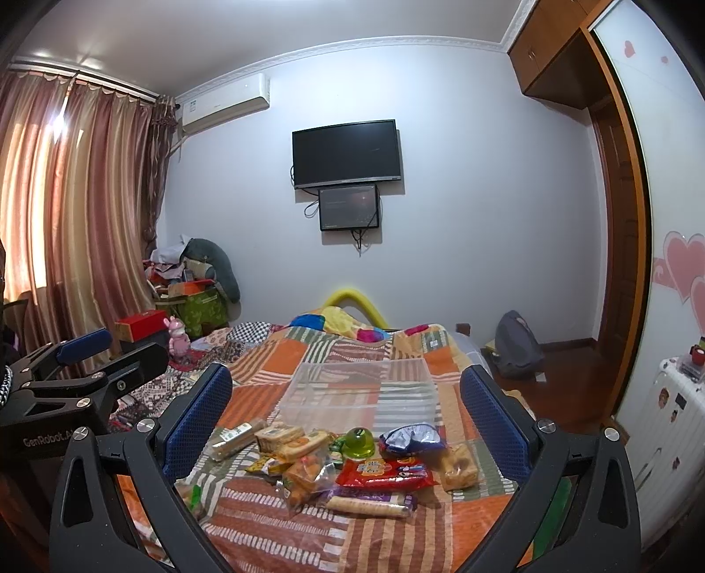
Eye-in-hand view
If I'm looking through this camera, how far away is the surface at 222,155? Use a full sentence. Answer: The range from the camera to the surface at 222,155 is 185.3 centimeters.
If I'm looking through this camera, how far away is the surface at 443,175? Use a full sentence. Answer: The range from the camera to the surface at 443,175 is 160.5 centimeters.
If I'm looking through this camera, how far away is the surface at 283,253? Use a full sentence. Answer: The range from the camera to the surface at 283,253 is 191.1 centimeters.
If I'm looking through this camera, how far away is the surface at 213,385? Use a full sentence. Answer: The range from the camera to the surface at 213,385 is 9.5 centimeters.
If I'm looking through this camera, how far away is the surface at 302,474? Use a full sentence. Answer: The range from the camera to the surface at 302,474 is 27.7 centimeters.
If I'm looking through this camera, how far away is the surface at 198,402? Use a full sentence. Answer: The range from the camera to the surface at 198,402 is 8.5 centimeters.
